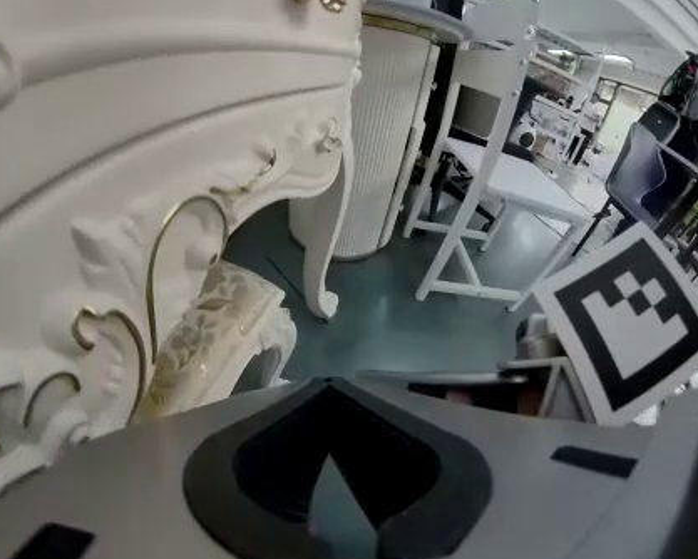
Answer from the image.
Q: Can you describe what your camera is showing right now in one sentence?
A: I see an ornate cream-coloured piece of furniture with gold trim on the left, a white chair and a rounded ribbed cabinet beyond it, and a black-and-white square marker on the right, in a cluttered room with a grey-green floor.
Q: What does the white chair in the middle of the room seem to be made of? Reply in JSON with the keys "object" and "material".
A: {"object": "white chair", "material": "painted wood"}
Q: Can you see whether the stool at (205, 335) or the point at (298, 168) is farther from the camera?
A: stool at (205, 335)
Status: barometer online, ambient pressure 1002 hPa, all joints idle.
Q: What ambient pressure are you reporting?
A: 1002 hPa
